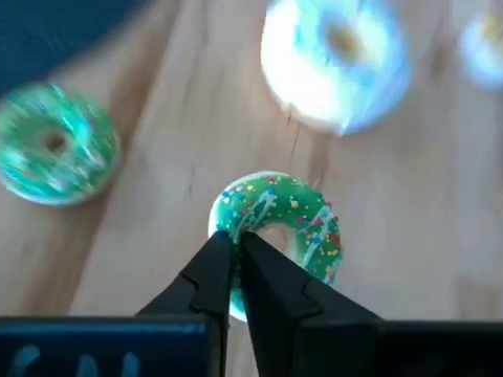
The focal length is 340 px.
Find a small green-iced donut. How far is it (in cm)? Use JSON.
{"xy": [285, 222], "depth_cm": 11.4}
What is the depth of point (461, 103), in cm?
23.0
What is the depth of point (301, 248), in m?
0.115
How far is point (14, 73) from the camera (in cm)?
15.4
